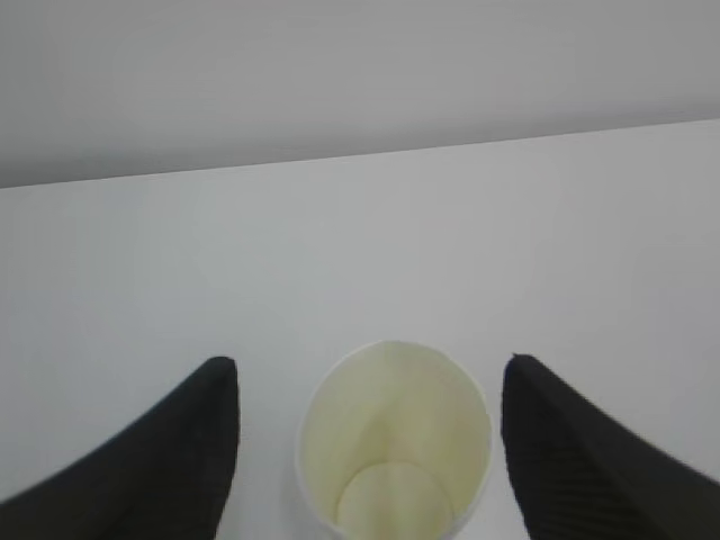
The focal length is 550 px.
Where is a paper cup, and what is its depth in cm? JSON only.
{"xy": [394, 447], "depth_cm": 24.9}
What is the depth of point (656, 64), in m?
0.459
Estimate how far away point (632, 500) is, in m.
0.069
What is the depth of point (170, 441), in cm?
8.3
